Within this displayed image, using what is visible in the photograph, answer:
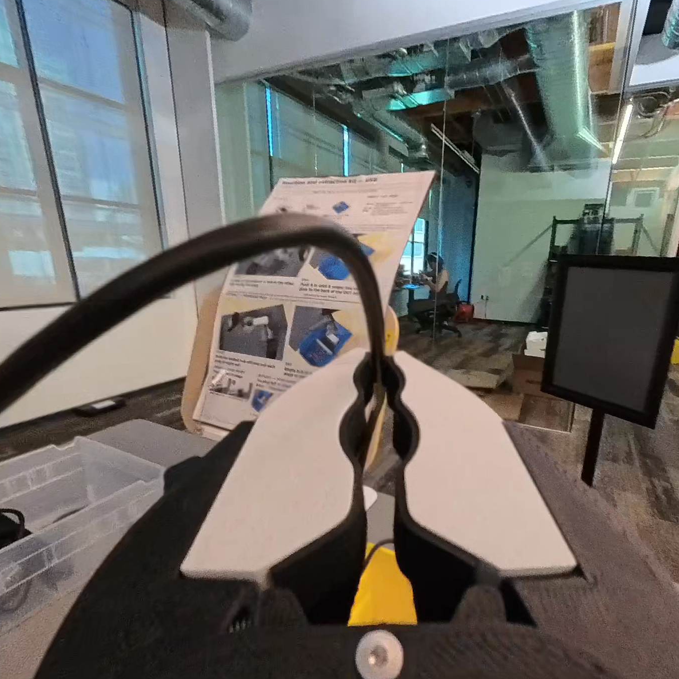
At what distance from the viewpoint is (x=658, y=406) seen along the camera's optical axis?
26.60 inches

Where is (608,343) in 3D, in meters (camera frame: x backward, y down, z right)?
(-0.746, 0.012, 0.538)

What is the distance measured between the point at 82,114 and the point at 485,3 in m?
2.684

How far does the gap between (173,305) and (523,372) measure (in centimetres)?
306.8

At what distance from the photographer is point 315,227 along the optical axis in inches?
2.82

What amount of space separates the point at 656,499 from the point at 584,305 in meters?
1.657

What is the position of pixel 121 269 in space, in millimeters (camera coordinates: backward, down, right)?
(-3358, -502, -1633)

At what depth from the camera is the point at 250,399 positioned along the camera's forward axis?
585 millimetres

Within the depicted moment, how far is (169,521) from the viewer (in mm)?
73

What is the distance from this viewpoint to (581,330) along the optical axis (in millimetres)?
795

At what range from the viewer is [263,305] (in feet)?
1.994

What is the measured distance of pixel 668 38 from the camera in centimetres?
245.1

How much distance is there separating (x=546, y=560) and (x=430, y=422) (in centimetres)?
3.9

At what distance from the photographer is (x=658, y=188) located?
393.1 centimetres

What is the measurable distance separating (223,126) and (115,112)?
30.47 inches

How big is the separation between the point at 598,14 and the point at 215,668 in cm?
423.6

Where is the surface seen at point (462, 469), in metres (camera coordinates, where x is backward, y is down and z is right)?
(-0.078, 0.027, 0.025)

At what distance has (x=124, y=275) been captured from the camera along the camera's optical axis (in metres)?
0.063
